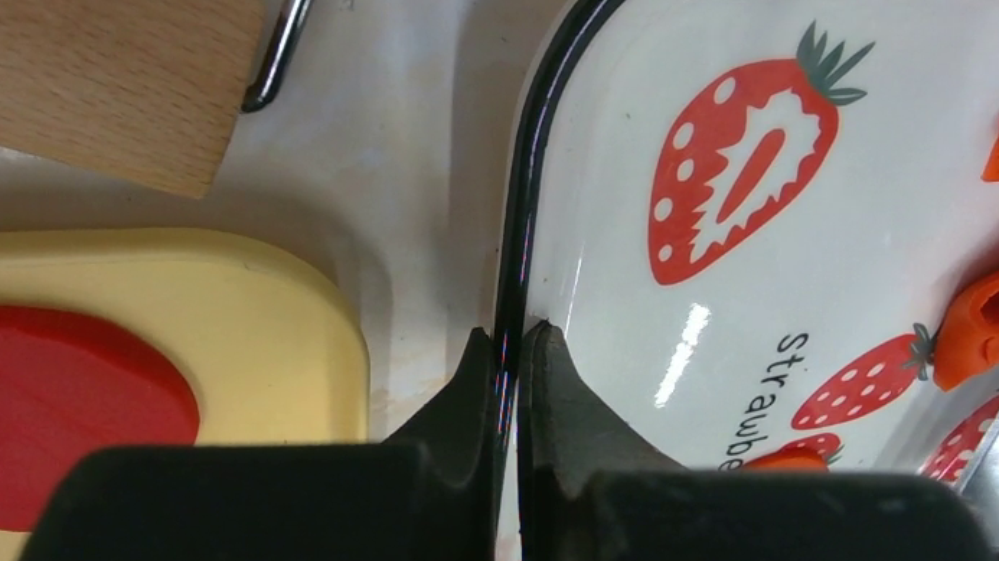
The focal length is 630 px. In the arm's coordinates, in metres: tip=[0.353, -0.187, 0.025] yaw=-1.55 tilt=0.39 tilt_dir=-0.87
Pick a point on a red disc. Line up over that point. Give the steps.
Red disc: pixel (32, 385)
Where the gripper would land: (510, 318)
Gap right in the image ≈ -0.099 m
Gap up in the image ≈ 0.013 m (measured in the arm's xy plane; from this camera angle, the point appears below the landing spot)
Image right, in the arm's axes = (cos(yaw), sin(yaw)) = (cos(-1.55), sin(-1.55)) = (0.021, -1.000)
Image up, in the arm's axes = (-sin(yaw), cos(yaw)) = (1.000, 0.021)
Move = gap right × image right + gap up × image up = -0.099 × (0.021, -1.000) + 0.013 × (1.000, 0.021) = (0.011, 0.099) m
New position = tip + move = (0.353, -0.187) + (0.011, 0.099) = (0.364, -0.088) m
Distance to move = √(0.011² + 0.099²) = 0.100 m
Lined up to begin with (within 0.02 m)? 0.100 ≥ 0.02, so no
